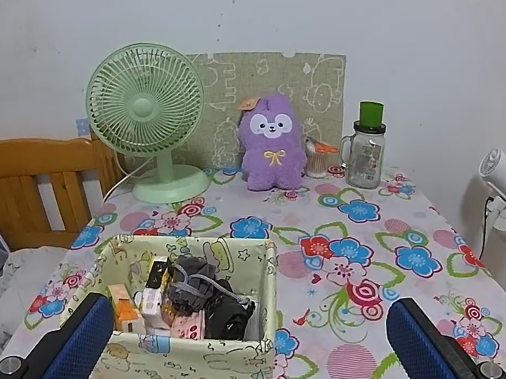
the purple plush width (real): 127 mm.
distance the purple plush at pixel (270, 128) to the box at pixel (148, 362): 546 mm.
